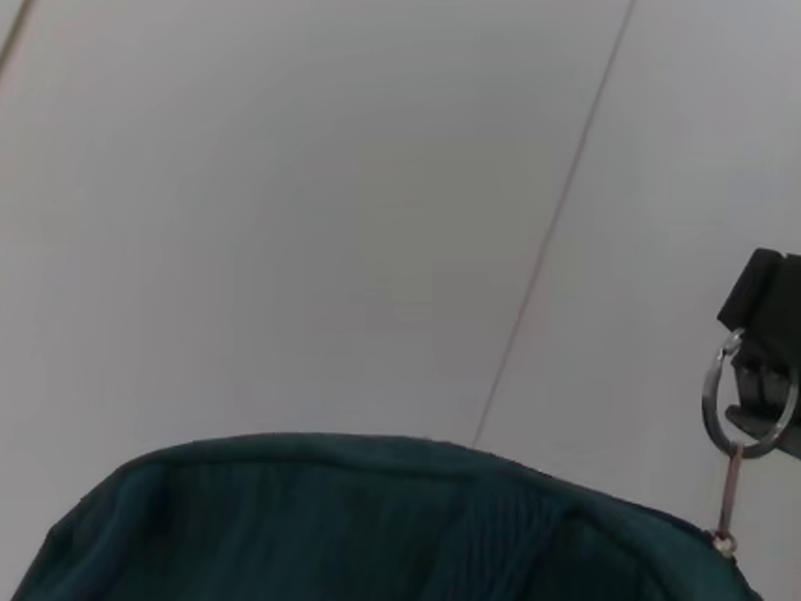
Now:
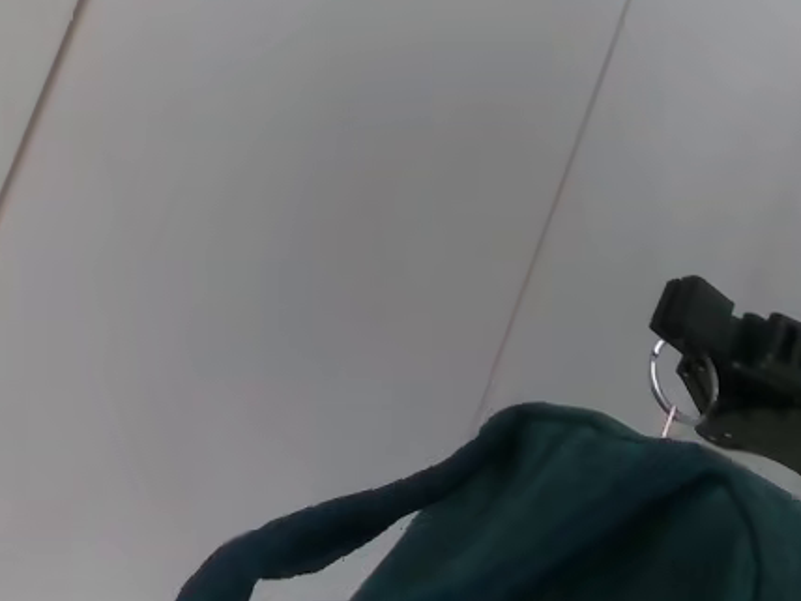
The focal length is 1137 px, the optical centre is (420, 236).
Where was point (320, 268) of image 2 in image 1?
[275, 347]
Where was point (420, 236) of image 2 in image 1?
[386, 311]
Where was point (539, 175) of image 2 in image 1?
[516, 244]
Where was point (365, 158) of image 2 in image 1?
[327, 224]
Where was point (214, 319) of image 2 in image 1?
[151, 405]
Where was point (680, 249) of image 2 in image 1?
[664, 325]
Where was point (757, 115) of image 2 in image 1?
[741, 184]
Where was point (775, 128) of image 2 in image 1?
[760, 198]
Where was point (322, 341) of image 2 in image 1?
[276, 429]
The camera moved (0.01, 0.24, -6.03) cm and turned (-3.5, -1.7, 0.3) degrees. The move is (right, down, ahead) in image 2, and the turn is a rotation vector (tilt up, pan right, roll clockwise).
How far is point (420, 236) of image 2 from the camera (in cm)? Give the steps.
In image 1: (386, 311)
Lens distortion: small
Corrected for the turn = (386, 311) rotated by (3.5, 1.7, -0.3) degrees = (420, 242)
Disparity in y = 242 - 236 = 6 px, too small to triangulate
Estimated depth ≈ 66.1 cm
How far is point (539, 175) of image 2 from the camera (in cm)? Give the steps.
In image 1: (516, 244)
Lens distortion: small
Corrected for the turn = (516, 244) rotated by (3.5, 1.7, -0.3) degrees = (550, 174)
Disparity in x = 550 - 539 = 11 px
Pixels from centre = 550 - 420 = 130 px
Depth = (focal length * move right - pixels from centre * move ahead) / disparity = (1137 * 0.01 - 130 * (-6.03)) / 11 = (11.37 - (-783.9)) / 11 = 795.27 / 11 = 72.3 cm
